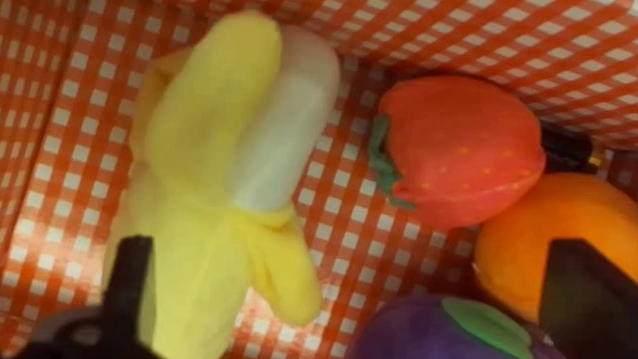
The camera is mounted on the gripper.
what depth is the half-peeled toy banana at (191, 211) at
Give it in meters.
0.204 meters or so.

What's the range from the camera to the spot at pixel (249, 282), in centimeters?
22.9 centimeters, roughly.

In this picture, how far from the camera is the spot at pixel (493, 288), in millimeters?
The depth is 260 millimeters.

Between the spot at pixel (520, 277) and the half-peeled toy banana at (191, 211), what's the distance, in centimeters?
Close to 11.4 centimeters.

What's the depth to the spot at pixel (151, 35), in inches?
Depth: 10.1 inches.

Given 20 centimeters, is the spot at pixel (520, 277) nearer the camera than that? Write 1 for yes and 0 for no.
0

